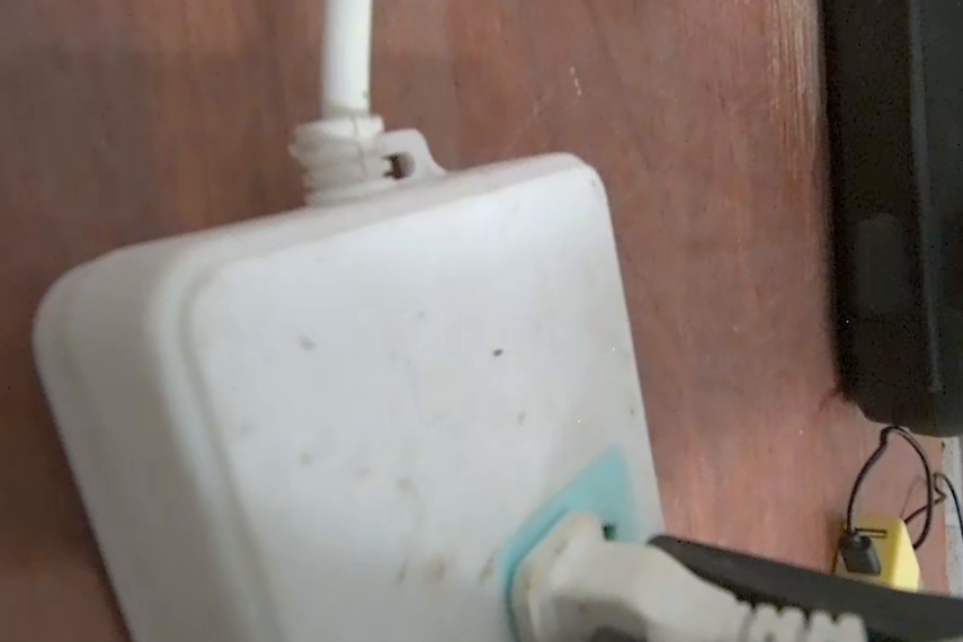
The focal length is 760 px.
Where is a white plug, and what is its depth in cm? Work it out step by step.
Location: (595, 583)
Endpoints: (513, 611), (860, 621)
Span in the image = sqrt((860 - 513)^2 + (621 - 611)^2) = 347 px
Actual span ≈ 4.3 cm
Depth = focal length * actual span / span in the image = 760 * 4.3 / 347 = 9.4 cm
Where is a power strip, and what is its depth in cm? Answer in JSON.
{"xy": [347, 397], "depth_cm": 7.8}
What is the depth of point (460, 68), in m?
0.133
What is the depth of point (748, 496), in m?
0.238
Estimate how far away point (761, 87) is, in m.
0.256
